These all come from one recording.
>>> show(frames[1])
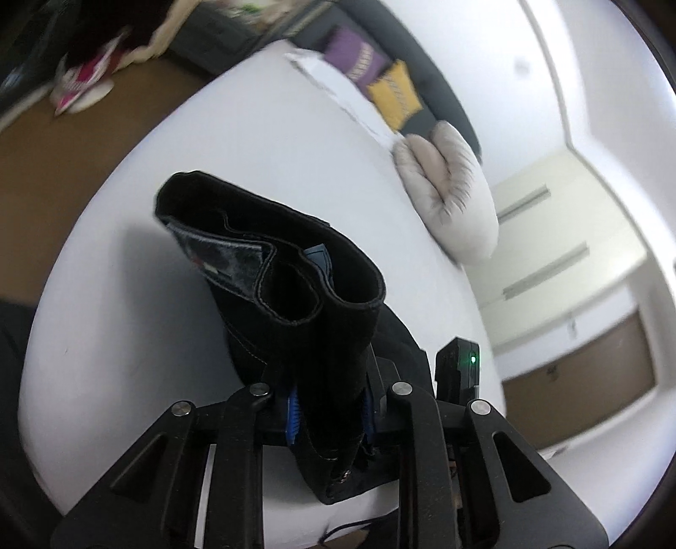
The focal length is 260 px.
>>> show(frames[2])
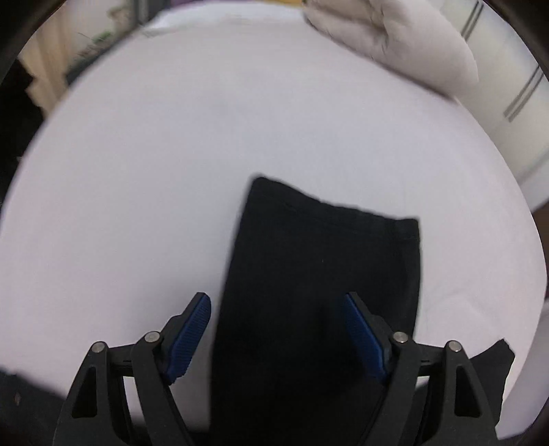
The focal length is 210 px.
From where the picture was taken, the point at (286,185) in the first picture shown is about 496 mm away.
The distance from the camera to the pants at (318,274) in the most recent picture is 161 mm.
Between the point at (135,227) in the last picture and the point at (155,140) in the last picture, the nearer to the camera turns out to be the point at (135,227) in the last picture.
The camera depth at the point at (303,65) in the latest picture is 351 mm.
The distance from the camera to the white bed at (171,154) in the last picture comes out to 205 mm.
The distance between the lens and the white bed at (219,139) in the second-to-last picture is 398 mm.
